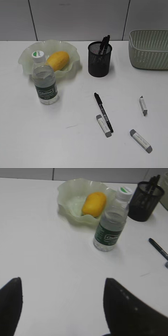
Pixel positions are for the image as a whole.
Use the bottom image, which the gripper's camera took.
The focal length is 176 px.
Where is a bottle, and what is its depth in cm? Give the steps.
Pixel: (111, 222)
Edges: (101, 250), (125, 187)
Span in the image = √((125 - 101)² + (250 - 187)²) = 67 px
Real span ≈ 17.0 cm
Distance from the camera = focal length · real span / span in the image = 176 · 17.0 / 67 = 44.7 cm
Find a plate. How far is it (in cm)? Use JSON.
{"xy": [69, 197], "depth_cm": 61.1}
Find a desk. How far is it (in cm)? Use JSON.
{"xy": [15, 235], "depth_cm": 47.8}
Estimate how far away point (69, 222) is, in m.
0.541
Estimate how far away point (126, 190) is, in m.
0.372
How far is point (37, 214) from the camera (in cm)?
54.7
